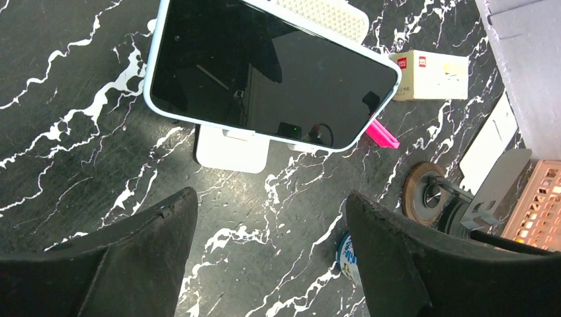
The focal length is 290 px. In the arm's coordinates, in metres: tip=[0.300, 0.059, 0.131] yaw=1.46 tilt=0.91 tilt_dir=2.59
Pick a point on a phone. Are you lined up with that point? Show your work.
Phone: pixel (254, 72)
Spot straight below the gripper: (207, 170)
Gap right in the image ≈ -0.001 m
Gap up in the image ≈ 0.065 m
Image right, in the arm's axes = (cos(yaw), sin(yaw)) = (cos(1.46), sin(1.46)) = (0.111, 0.994)
Image up, in the arm's axes = (-sin(yaw), cos(yaw)) = (-0.994, 0.111)
Move = gap right × image right + gap up × image up = -0.001 × (0.111, 0.994) + 0.065 × (-0.994, 0.111) = (-0.065, 0.006) m
New position = tip + move = (0.300, 0.059) + (-0.065, 0.006) = (0.235, 0.065) m
Distance to move = √((-0.065)² + 0.006²) = 0.065 m
Lined up (within 0.02 m)? 0.065 ≥ 0.02, so no
